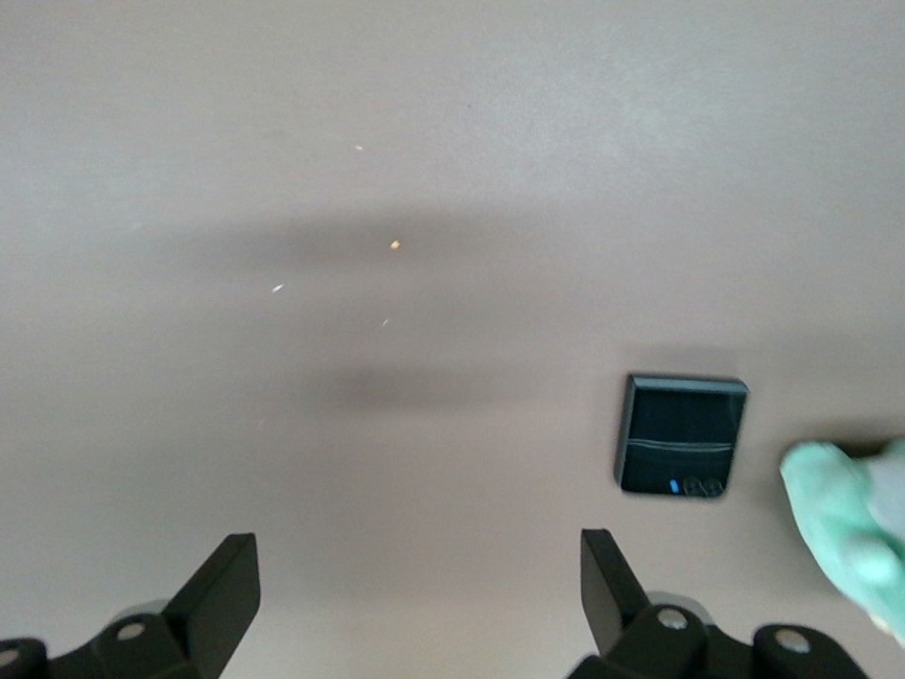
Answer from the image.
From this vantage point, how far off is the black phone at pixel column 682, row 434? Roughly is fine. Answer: Approx. 35 cm.
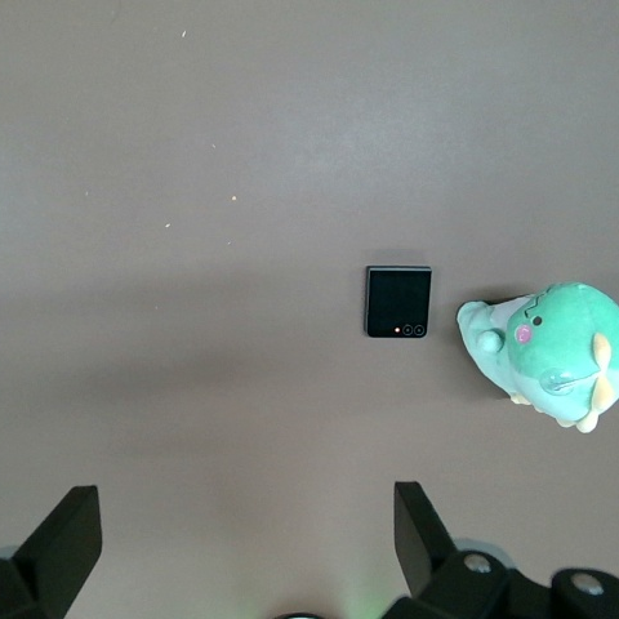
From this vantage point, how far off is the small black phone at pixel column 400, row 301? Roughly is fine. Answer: Approx. 58 cm.
